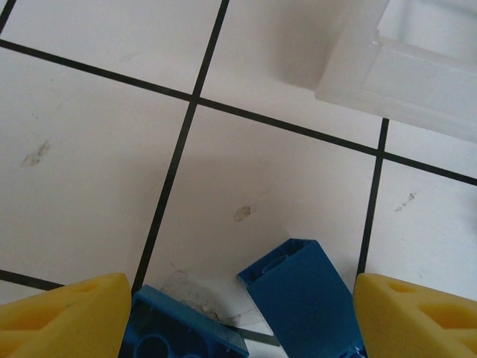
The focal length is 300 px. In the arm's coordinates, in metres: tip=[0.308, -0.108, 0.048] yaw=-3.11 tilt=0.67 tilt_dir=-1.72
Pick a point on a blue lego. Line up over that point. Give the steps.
Blue lego: pixel (295, 286)
Where the gripper would land: (227, 273)
Offset right in the image ≈ 0.022 m
Offset up in the image ≈ -0.003 m
Image right, in the arm's axes = (cos(yaw), sin(yaw)) = (cos(-3.11), sin(-3.11)) = (-1.000, -0.032)
Image up, in the arm's axes = (-sin(yaw), cos(yaw)) = (0.032, -1.000)
Move = offset right × image right + offset up × image up = 0.022 × (-1.000, -0.032) + (-0.003) × (0.032, -1.000) = (-0.022, 0.002) m
Goal = tip + move = (0.308, -0.108) + (-0.022, 0.002) = (0.286, -0.106) m
Length of the move = √((-0.022)² + 0.002²) = 0.022 m
Lined up already (within 0.02 m)? 0.022 ≥ 0.02, so no
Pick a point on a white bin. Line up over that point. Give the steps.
White bin: pixel (401, 61)
Where the gripper would land: (227, 273)
Offset right in the image ≈ 0.091 m
Offset up in the image ≈ 0.107 m
Image right, in the arm's axes = (cos(yaw), sin(yaw)) = (cos(-3.11), sin(-3.11)) = (-1.000, -0.032)
Image up, in the arm's axes = (-sin(yaw), cos(yaw)) = (0.032, -1.000)
Move = offset right × image right + offset up × image up = 0.091 × (-1.000, -0.032) + 0.107 × (0.032, -1.000) = (-0.088, -0.110) m
Goal = tip + move = (0.308, -0.108) + (-0.088, -0.110) = (0.220, -0.218) m
Length of the move = √((-0.088)² + (-0.110)²) = 0.141 m
Lined up already (within 0.02 m)? 0.141 ≥ 0.02, so no
